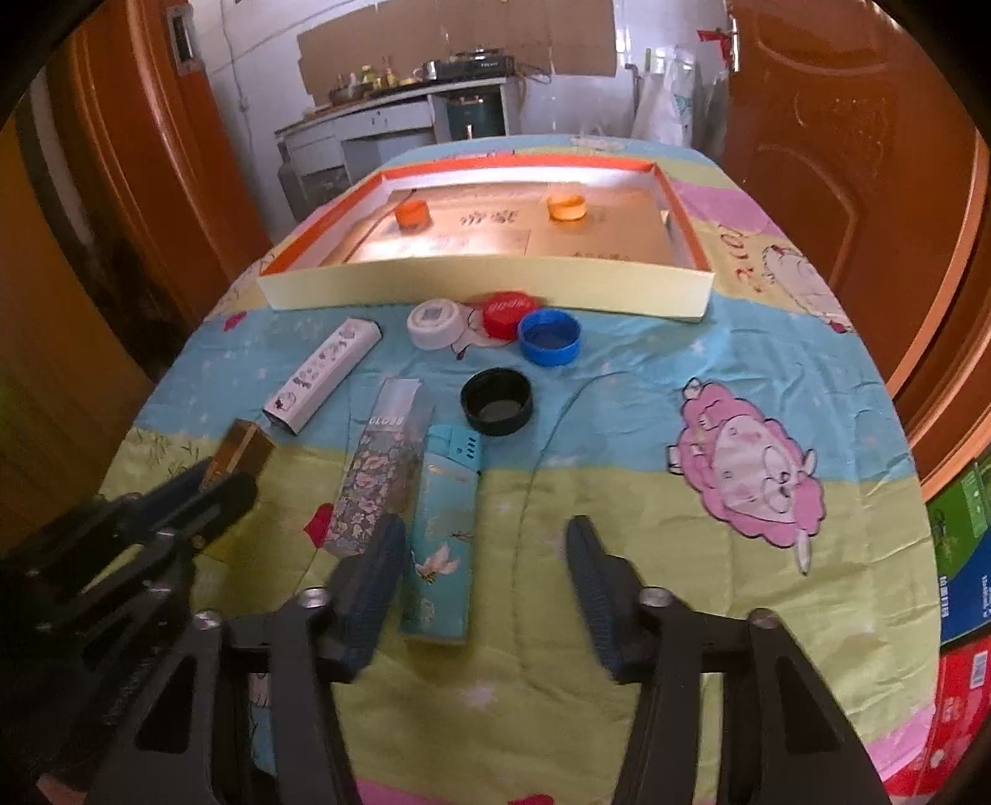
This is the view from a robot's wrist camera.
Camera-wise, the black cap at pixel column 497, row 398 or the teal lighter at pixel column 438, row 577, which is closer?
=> teal lighter
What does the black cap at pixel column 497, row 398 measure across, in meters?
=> 0.029
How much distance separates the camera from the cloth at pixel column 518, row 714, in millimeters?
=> 94
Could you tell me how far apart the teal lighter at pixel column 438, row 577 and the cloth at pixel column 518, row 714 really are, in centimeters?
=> 5.3
